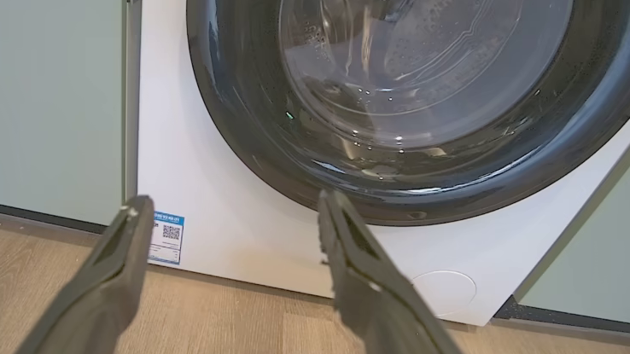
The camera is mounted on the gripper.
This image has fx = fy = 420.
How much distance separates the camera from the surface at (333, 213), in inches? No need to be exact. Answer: 4 inches from the camera.
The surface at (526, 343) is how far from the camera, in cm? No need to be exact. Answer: The camera is 82 centimetres from the surface at (526, 343).
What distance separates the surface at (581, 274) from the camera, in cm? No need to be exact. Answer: Looks like 73 centimetres.
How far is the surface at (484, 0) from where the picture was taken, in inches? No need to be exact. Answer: Its depth is about 18 inches.
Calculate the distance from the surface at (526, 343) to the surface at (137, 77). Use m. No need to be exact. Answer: They're about 0.80 metres apart.
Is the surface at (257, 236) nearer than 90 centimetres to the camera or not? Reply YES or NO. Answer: YES.
